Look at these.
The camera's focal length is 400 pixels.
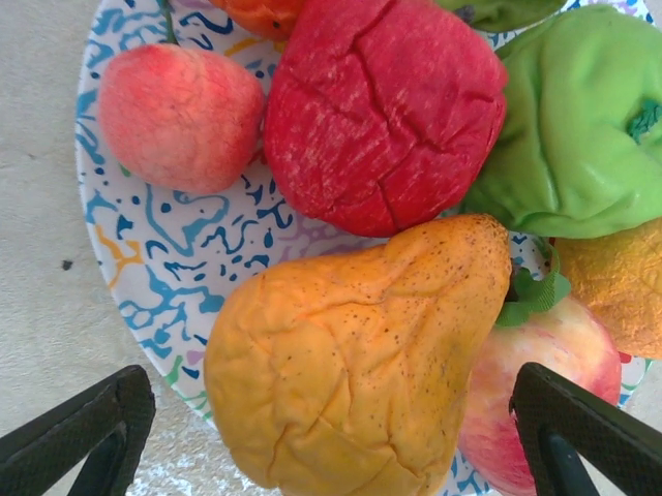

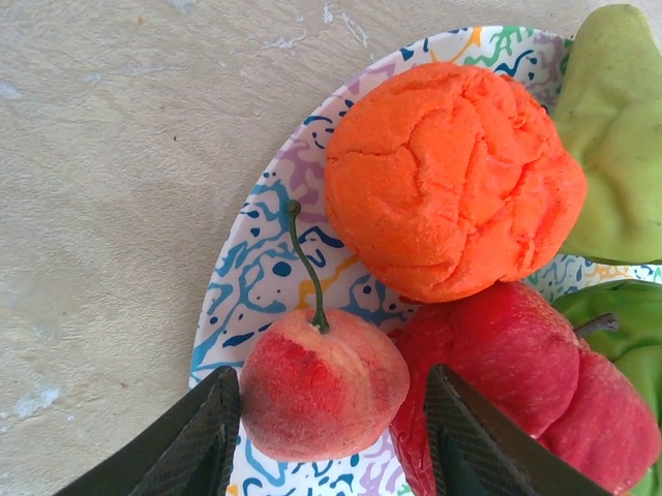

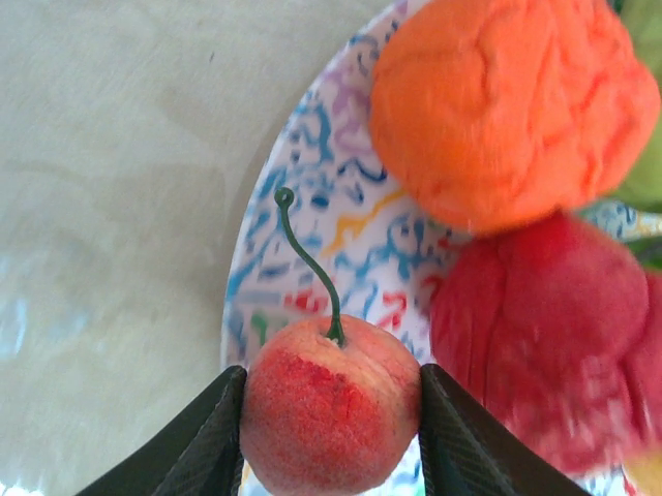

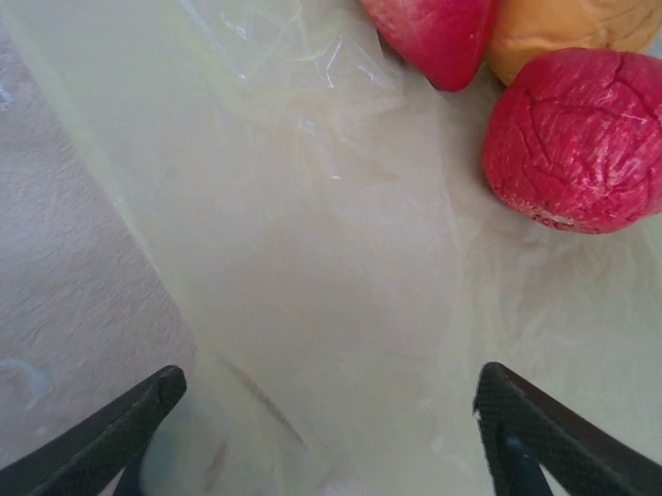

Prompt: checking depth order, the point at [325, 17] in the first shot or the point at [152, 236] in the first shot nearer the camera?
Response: The point at [325, 17] in the first shot

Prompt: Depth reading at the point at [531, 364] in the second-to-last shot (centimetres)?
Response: 8.5cm

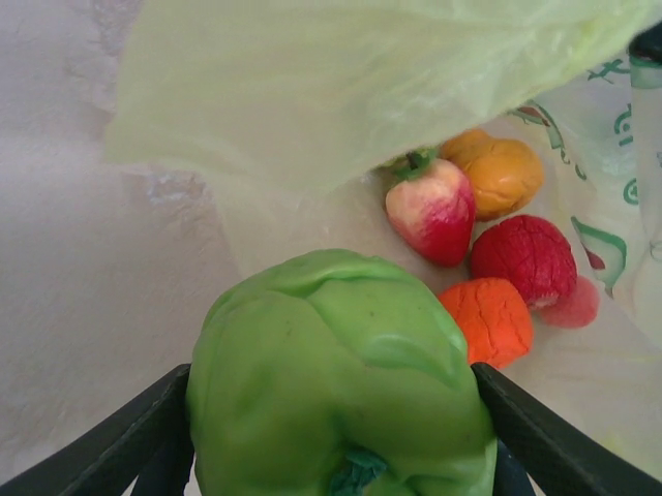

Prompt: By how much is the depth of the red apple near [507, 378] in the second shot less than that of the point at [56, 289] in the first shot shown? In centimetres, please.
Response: 3.6cm

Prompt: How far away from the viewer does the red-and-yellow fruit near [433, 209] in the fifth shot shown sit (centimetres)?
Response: 25.0cm

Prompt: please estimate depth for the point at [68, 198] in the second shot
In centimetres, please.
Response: 10.6cm

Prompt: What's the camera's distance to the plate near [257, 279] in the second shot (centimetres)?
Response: 11.7cm

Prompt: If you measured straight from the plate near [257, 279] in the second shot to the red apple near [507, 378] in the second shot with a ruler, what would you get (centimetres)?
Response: 6.9cm

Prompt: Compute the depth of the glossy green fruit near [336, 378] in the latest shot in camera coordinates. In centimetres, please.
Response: 6.6cm

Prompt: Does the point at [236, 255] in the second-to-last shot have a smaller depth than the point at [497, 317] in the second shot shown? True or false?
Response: False

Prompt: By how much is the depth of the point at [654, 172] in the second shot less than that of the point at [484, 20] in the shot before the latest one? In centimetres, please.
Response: 4.7cm

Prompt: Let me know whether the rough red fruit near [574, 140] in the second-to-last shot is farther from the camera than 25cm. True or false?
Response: False

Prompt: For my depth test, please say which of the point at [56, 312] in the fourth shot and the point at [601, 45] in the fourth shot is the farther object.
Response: The point at [601, 45] in the fourth shot

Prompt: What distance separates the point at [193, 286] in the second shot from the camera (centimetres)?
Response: 11.9cm

